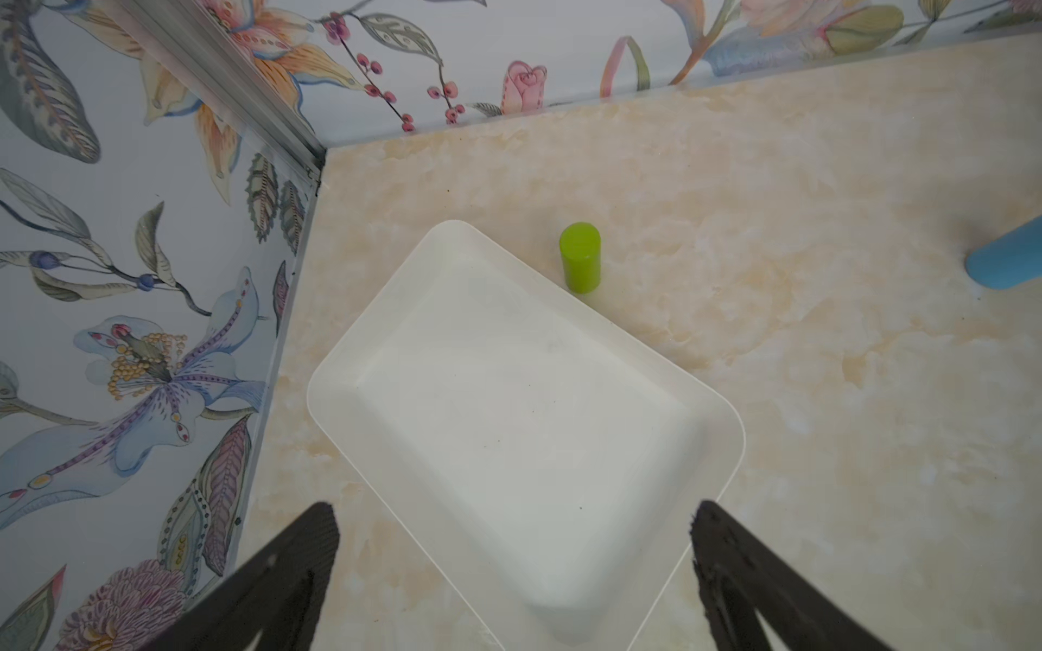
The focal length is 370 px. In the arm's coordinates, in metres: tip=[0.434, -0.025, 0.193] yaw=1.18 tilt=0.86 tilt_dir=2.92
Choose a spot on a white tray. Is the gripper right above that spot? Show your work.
White tray: at (544, 451)
Where the gripper would land: (567, 490)
Offset right in the picture ≈ -0.016 m
Offset up in the picture ≈ 0.025 m
Picture right, in the arm's axes = (cos(yaw), sin(yaw)) = (cos(1.18), sin(1.18)) = (0.381, 0.925)
Picture up, in the arm's axes = (-sin(yaw), cos(yaw)) = (-0.925, 0.381)
Move = offset right × picture right + offset up × picture up = -0.016 × (0.381, 0.925) + 0.025 × (-0.925, 0.381) = (-0.029, -0.005) m
Target = tip + move = (0.434, -0.025) + (-0.029, -0.005) = (0.405, -0.030) m
Length of the move = √((-0.029)² + (-0.005)²) = 0.029 m
Lined up (within 0.02 m)? 0.029 ≥ 0.02, so no
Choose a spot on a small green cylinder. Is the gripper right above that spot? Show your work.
Small green cylinder: at (580, 238)
Where the gripper would land: (567, 490)
Offset right in the picture ≈ 0.023 m
Offset up in the picture ≈ 0.157 m
Picture right, in the arm's axes = (cos(yaw), sin(yaw)) = (cos(1.18), sin(1.18)) = (0.381, 0.925)
Picture up, in the arm's axes = (-sin(yaw), cos(yaw)) = (-0.925, 0.381)
Move = offset right × picture right + offset up × picture up = 0.023 × (0.381, 0.925) + 0.157 × (-0.925, 0.381) = (-0.136, 0.081) m
Target = tip + move = (0.434, -0.025) + (-0.136, 0.081) = (0.298, 0.056) m
Length of the move = √((-0.136)² + 0.081²) = 0.158 m
Lined up (within 0.02 m)? 0.158 ≥ 0.02, so no
